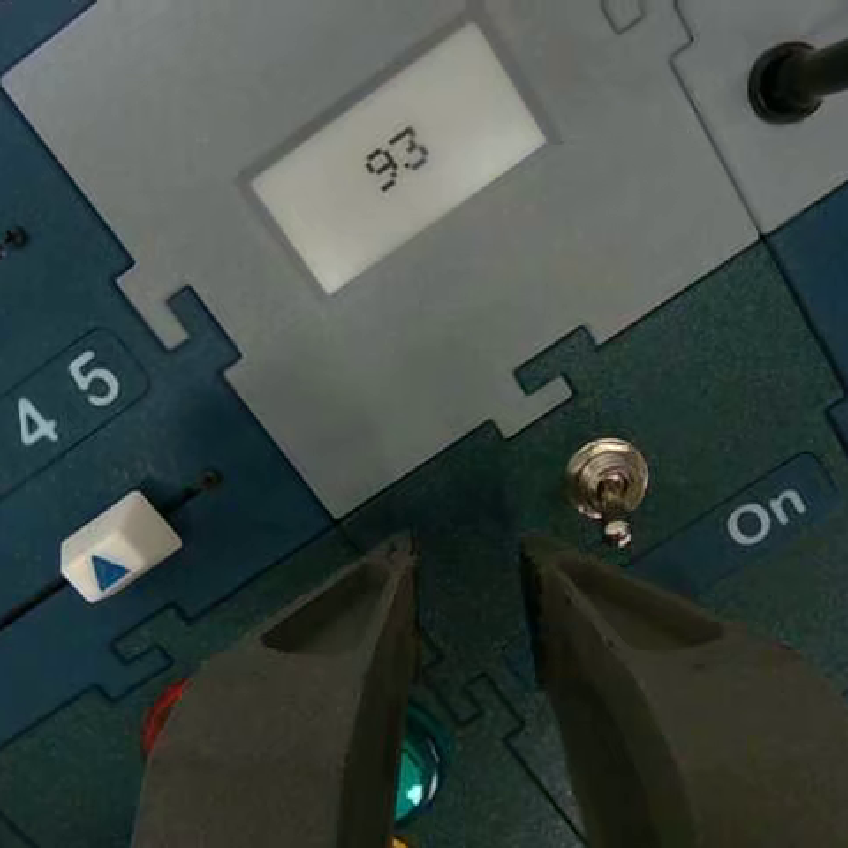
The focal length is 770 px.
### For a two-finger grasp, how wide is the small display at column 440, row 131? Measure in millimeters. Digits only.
24

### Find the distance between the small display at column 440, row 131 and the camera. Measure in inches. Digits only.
5.3

